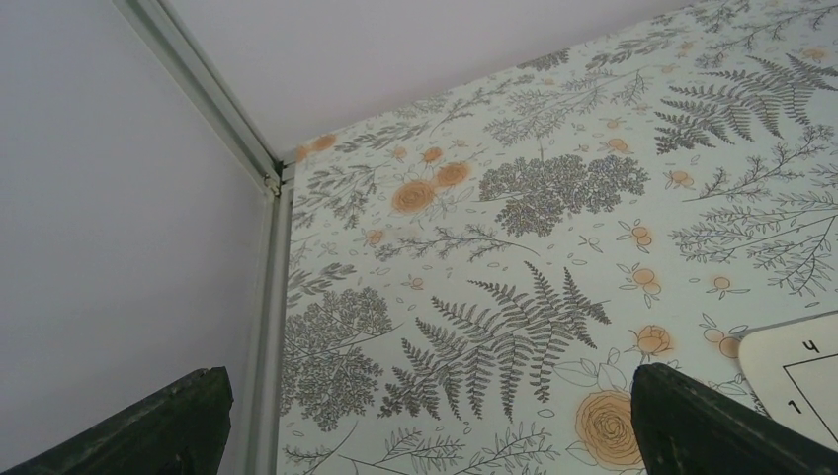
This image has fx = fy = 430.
| the floral printed table cover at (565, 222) side relative to gripper (left/right) | Right. |
| camera-to-floral printed table cover distance | 32.1 cm. |
